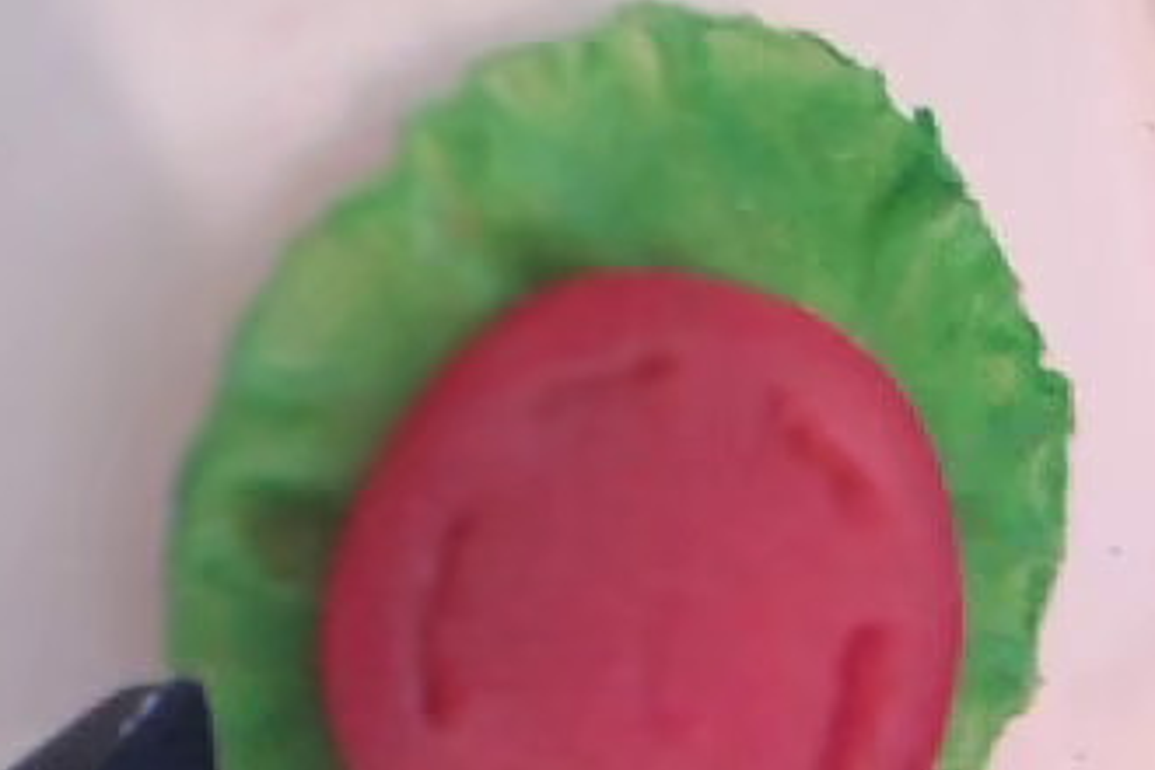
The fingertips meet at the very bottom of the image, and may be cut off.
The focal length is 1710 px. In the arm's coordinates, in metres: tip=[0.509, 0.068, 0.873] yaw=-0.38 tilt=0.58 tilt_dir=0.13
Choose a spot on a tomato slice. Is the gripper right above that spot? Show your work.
Tomato slice: pixel (638, 638)
Going straight down, the gripper lands at: (426, 587)
Error right in the image ≈ 0.023 m
Error up in the image ≈ -0.008 m
Image right, in the arm's axes = (cos(yaw), sin(yaw)) = (cos(-0.38), sin(-0.38)) = (0.929, -0.371)
Image up, in the arm's axes = (-sin(yaw), cos(yaw)) = (0.371, 0.929)
Move = error right × image right + error up × image up = 0.023 × (0.929, -0.371) + (-0.008) × (0.371, 0.929) = (0.018, -0.016) m
Goal = tip + move = (0.509, 0.068) + (0.018, -0.016) = (0.527, 0.052) m
Length of the move = √(0.018² + (-0.016)²) = 0.024 m
Lined up (within 0.02 m)? 0.024 ≥ 0.02, so no
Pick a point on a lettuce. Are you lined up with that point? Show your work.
Lettuce: pixel (974, 348)
Going straight down, the gripper lands at: (426, 587)
Error right in the image ≈ 0.088 m
Error up in the image ≈ 0.017 m
Image right, in the arm's axes = (cos(yaw), sin(yaw)) = (cos(-0.38), sin(-0.38)) = (0.929, -0.371)
Image up, in the arm's axes = (-sin(yaw), cos(yaw)) = (0.371, 0.929)
Move = error right × image right + error up × image up = 0.088 × (0.929, -0.371) + 0.017 × (0.371, 0.929) = (0.088, -0.017) m
Goal = tip + move = (0.509, 0.068) + (0.088, -0.017) = (0.597, 0.051) m
Length of the move = √(0.088² + (-0.017)²) = 0.090 m
Lined up (within 0.02 m)? 0.090 ≥ 0.02, so no
